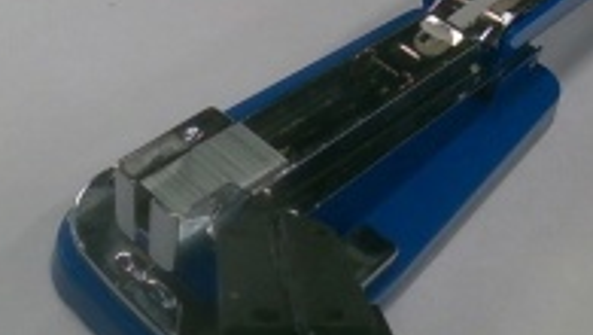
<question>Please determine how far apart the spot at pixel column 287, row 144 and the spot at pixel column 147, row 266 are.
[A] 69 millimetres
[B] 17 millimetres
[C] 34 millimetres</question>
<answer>C</answer>
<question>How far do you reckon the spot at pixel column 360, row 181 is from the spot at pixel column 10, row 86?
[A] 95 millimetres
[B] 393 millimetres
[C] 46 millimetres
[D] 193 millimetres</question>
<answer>A</answer>
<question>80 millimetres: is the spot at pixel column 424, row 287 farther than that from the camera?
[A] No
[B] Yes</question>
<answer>B</answer>
